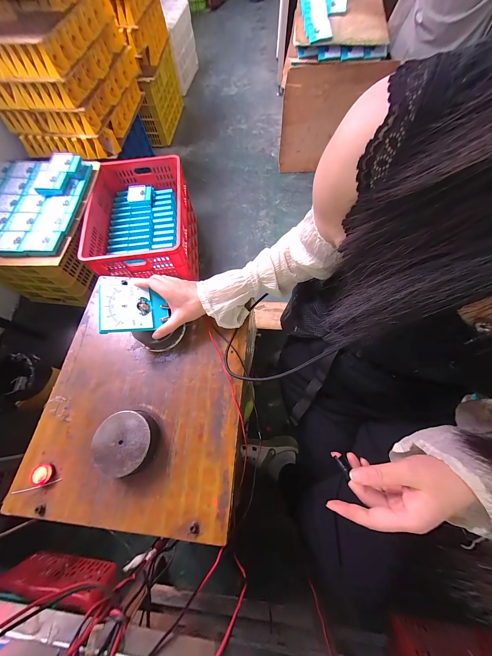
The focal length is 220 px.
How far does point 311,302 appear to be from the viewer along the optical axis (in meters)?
0.438

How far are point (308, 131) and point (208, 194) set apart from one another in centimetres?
69.3

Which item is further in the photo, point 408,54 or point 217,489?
point 408,54

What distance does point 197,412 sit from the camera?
1.308ft

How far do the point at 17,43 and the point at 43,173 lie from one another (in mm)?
355

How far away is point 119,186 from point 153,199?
193mm

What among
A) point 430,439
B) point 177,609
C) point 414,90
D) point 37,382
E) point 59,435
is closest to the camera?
point 414,90

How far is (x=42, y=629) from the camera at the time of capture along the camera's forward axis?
0.225 metres

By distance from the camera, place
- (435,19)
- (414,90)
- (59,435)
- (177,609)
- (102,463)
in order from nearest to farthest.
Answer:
(414,90), (102,463), (59,435), (177,609), (435,19)

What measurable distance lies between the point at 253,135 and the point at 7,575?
237.8 cm

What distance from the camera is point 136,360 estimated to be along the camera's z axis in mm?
439

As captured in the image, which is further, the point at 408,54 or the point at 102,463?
the point at 408,54

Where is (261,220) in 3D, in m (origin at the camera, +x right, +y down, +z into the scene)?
(0.097, -0.657, 1.356)

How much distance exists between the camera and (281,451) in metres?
0.737

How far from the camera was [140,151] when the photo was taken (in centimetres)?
133.6

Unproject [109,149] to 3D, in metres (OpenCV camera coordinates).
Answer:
(-0.648, -0.846, 1.053)

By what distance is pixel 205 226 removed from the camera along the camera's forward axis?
1332mm

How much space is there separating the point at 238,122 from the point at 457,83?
6.873 ft

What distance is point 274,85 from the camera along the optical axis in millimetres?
1818

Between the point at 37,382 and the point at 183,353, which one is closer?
the point at 183,353

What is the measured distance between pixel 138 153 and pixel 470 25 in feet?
5.788

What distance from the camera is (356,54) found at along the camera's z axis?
1088 millimetres

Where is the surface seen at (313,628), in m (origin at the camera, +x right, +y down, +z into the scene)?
(0.183, 0.815, 0.602)
